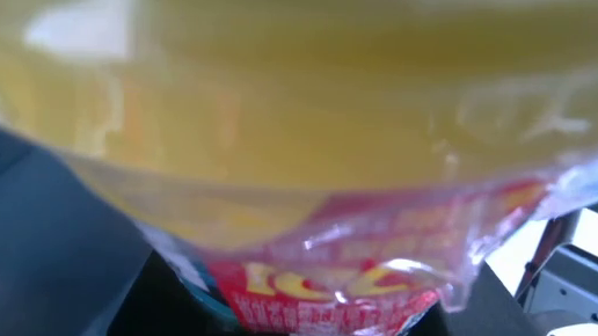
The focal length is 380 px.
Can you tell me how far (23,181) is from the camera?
26.7 centimetres

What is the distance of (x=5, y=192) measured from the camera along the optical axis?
0.260 m

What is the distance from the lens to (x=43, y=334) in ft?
0.706

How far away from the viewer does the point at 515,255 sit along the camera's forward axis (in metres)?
0.407

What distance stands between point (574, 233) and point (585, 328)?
0.280 feet

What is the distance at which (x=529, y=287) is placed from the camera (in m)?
0.371

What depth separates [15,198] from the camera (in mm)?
259

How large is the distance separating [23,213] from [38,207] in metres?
0.010

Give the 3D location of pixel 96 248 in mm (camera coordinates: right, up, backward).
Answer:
(-137, -55, -246)

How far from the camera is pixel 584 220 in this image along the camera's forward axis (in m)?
0.383

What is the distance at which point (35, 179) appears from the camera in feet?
0.881

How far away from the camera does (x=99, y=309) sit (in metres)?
0.225

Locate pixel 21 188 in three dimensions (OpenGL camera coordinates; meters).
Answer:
(-0.205, -0.015, -0.264)

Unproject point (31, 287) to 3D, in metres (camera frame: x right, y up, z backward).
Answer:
(-0.172, -0.077, -0.229)

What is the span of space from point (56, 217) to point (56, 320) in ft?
0.239
